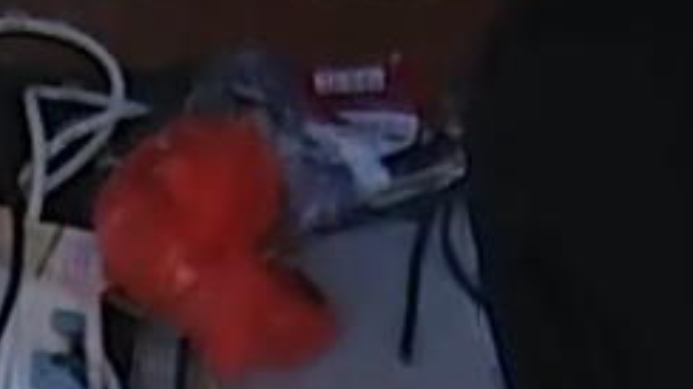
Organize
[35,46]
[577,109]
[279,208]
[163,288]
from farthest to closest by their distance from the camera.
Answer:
1. [35,46]
2. [279,208]
3. [163,288]
4. [577,109]

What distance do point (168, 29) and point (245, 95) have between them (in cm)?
17.6

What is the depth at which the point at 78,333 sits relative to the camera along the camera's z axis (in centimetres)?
87.5

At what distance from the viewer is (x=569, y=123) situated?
43.9 centimetres

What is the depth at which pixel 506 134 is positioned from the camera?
1.454ft

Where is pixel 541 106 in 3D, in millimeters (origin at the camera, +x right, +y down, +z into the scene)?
(49, -22, 438)

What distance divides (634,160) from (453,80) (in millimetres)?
568

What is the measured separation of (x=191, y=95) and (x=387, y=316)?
0.157 metres

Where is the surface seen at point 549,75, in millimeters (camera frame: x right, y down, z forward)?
(51, -30, 437)

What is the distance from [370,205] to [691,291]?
1.712 ft

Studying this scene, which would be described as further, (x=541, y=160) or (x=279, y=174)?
(x=279, y=174)

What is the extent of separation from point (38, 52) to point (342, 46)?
18.7 centimetres

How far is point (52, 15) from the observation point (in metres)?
1.078

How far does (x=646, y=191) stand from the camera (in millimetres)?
444

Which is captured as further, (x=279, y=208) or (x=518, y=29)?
(x=279, y=208)

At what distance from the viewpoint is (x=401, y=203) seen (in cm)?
96.6

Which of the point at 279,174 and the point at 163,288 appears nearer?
the point at 163,288

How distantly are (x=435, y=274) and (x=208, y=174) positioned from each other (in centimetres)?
14.7

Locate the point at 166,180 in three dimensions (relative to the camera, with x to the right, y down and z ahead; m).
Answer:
(-0.084, -0.007, 0.832)

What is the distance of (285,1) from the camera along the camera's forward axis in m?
1.071

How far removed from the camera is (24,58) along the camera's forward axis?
3.311ft

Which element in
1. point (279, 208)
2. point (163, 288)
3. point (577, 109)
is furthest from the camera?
point (279, 208)

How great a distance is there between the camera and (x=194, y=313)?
81.0 cm
